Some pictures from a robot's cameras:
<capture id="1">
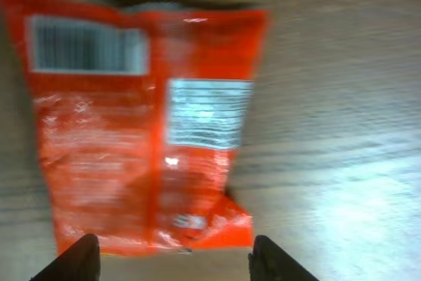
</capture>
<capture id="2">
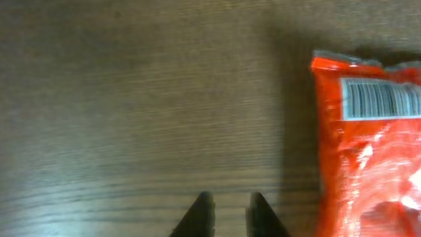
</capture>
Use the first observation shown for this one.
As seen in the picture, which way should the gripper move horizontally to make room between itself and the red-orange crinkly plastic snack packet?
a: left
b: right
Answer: b: right
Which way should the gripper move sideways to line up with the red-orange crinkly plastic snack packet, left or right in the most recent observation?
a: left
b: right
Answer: b: right
